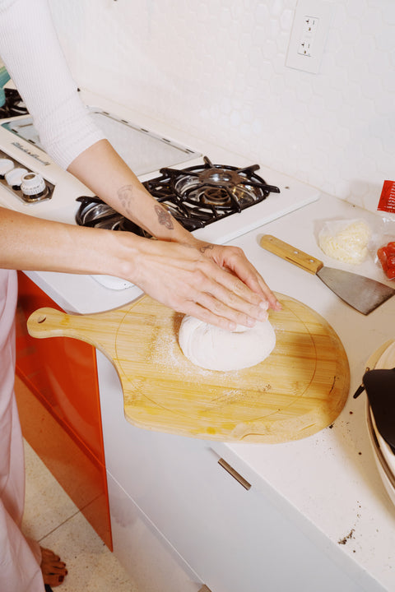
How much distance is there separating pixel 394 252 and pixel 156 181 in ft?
1.85

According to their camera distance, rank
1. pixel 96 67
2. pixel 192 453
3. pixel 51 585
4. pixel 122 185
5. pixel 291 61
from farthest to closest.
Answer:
pixel 96 67 > pixel 51 585 > pixel 291 61 > pixel 122 185 > pixel 192 453

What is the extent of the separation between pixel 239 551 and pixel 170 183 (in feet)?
2.55

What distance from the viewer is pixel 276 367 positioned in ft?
1.98

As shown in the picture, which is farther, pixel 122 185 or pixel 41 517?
pixel 41 517

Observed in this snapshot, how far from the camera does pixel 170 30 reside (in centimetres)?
121

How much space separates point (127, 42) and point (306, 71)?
2.40 ft

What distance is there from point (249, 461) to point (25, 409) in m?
0.99

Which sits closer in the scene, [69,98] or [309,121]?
[69,98]

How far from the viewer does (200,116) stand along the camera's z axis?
1261 mm

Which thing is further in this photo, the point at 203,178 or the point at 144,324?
the point at 203,178

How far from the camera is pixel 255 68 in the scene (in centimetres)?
104

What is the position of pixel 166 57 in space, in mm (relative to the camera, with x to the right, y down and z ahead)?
(-95, -738, 1263)

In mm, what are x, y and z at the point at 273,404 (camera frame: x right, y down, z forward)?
(103, 147, 554)

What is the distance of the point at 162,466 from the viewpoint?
716mm

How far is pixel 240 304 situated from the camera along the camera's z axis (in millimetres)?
620

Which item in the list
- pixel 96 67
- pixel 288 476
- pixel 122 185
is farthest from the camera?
pixel 96 67

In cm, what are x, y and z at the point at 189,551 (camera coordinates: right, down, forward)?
(-1, 48, 77)

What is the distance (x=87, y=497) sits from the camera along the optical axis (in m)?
1.17

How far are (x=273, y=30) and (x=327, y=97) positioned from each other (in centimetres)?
21

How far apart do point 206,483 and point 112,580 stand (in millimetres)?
850

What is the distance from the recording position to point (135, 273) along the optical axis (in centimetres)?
64

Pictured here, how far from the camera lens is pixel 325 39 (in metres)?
0.89
